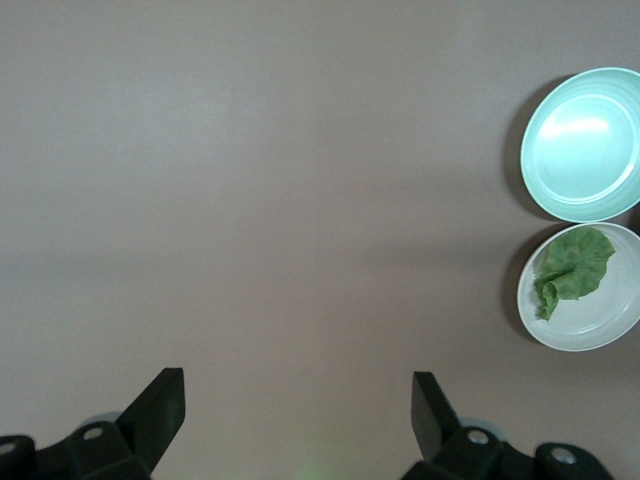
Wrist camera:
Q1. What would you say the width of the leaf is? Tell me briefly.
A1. Probably around 12.1 centimetres.

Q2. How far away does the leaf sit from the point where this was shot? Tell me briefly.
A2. About 56.1 centimetres from the camera.

